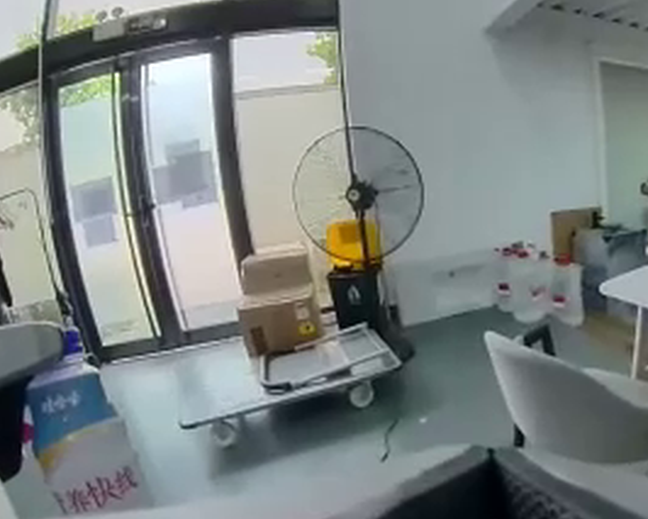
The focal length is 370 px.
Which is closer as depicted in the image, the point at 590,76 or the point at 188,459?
the point at 188,459

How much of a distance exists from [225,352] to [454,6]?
11.130 ft

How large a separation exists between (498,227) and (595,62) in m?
2.044

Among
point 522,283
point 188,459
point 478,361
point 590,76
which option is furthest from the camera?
point 590,76

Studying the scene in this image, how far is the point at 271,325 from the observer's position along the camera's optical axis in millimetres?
2440

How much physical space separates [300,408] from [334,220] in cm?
150.0

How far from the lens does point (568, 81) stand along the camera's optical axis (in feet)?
8.924

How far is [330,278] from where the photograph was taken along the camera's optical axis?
272.1 cm

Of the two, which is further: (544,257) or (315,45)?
(315,45)

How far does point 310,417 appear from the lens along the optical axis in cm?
191.3

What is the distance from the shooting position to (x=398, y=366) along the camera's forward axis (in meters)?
1.852

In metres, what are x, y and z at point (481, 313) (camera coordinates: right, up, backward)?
(1.229, -0.443, -2.776)

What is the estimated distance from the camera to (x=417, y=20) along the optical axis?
2694 millimetres

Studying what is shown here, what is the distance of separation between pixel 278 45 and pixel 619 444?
11.400 feet

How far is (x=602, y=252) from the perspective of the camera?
2.446m

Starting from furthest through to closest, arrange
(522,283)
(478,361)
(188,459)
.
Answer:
(522,283) > (478,361) > (188,459)

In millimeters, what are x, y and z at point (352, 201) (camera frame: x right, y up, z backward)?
(154, 343, -2227)

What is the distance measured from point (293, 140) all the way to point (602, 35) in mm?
3190

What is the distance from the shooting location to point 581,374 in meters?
0.439

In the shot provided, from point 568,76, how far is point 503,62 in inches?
28.50

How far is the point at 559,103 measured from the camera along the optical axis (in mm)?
2748

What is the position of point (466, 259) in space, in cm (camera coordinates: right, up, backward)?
(111.4, 0.3, -281.7)

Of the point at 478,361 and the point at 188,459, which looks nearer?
the point at 188,459
